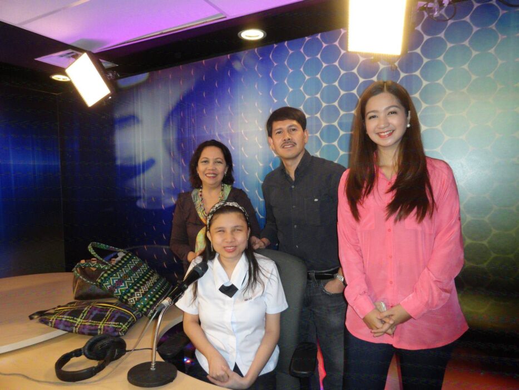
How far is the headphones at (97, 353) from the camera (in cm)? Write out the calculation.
Edges: (57, 378), (123, 339)
Real span ≈ 28.7 cm
Span in pixels = √((123 − 57)² + (378 − 339)²) = 77 px
Focal length ≈ 340 px
Distance from the camera = focal length × real span / span in pixels = 340 × 28.7 / 77 = 126.7 cm
